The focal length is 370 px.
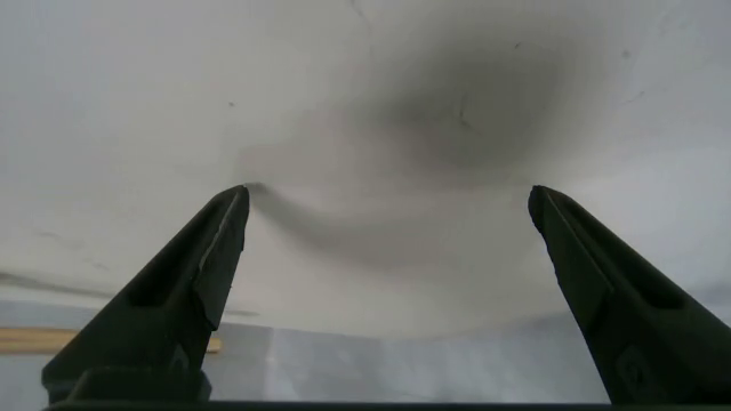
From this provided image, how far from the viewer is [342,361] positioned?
820 millimetres

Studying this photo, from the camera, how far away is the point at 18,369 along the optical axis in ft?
1.812

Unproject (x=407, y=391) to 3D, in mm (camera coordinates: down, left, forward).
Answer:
(363, -83, 724)

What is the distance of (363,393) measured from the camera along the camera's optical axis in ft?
2.534

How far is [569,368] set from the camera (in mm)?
593

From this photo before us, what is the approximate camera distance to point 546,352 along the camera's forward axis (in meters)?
0.619

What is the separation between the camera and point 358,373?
31.11 inches

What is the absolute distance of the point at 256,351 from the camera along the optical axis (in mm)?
881

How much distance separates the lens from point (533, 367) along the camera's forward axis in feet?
2.038

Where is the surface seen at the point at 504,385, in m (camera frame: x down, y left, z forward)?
(0.310, -0.238, 0.636)

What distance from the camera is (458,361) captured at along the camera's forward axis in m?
0.690
